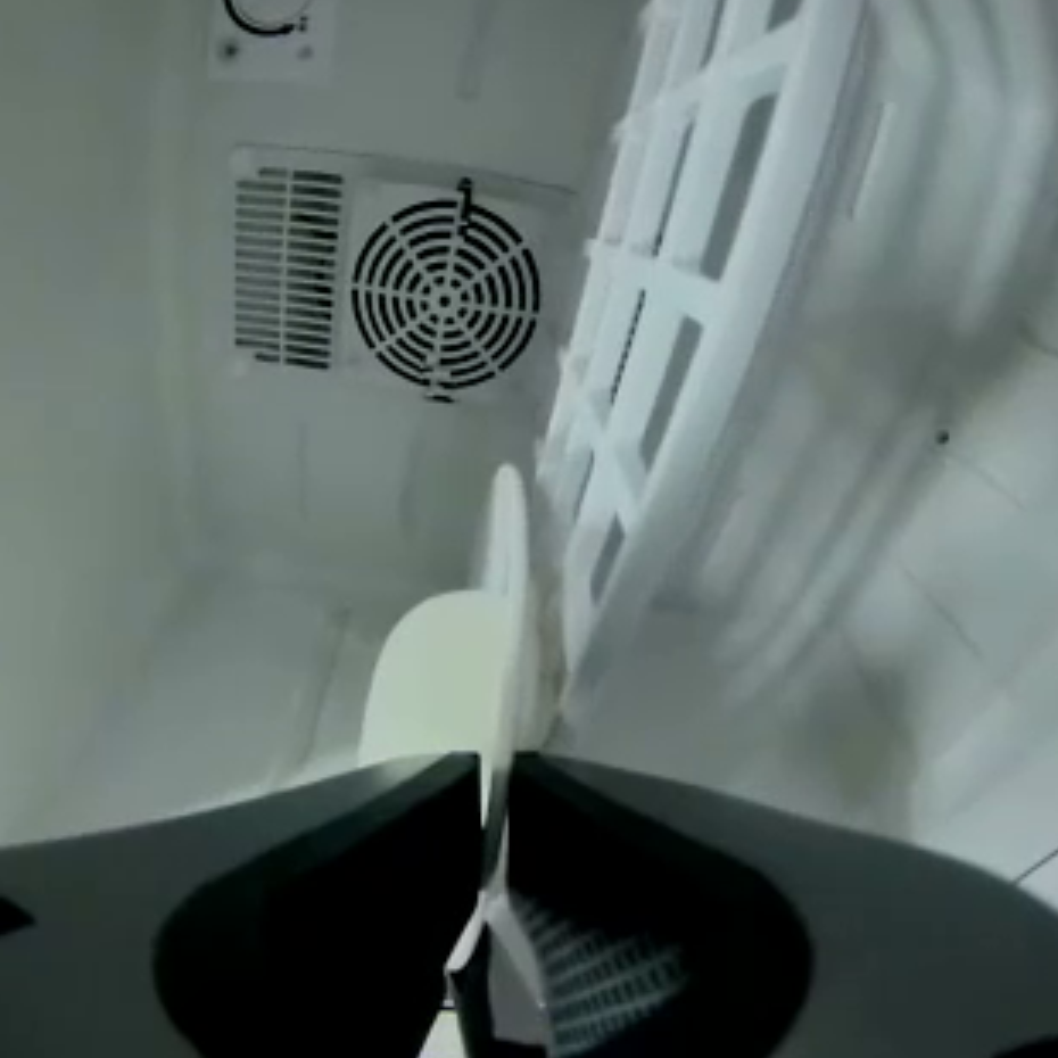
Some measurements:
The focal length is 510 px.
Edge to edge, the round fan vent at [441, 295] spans 7.9 cm.
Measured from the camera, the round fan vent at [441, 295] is 20.2 cm away.
